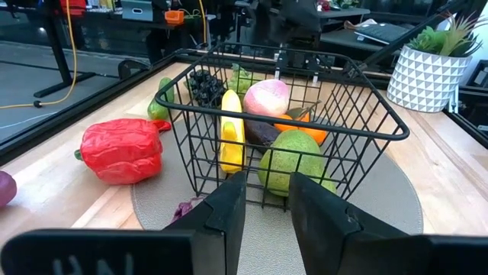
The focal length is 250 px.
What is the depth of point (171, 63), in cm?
74.2
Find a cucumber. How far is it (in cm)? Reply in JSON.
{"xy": [162, 114], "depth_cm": 43.1}
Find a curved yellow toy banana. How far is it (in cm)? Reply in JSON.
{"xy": [232, 151], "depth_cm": 28.8}
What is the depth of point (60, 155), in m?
0.347
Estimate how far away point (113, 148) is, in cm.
27.6
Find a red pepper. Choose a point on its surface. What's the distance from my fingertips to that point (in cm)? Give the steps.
Where the fingertips would meet: at (269, 183), depth: about 11.0 cm
Red pepper: at (120, 148), depth: about 27.7 cm
Forward = object depth - fingertip depth = 27.7 - 11.0 = 16.7 cm
Right of the fingertips: about -15.1 cm
Down from the fingertips: about -0.9 cm
Distance = sqrt(forward^2 + right^2 + down^2) = sqrt(16.7^2 + (-15.1)^2 + (-0.9)^2) = 22.5 cm
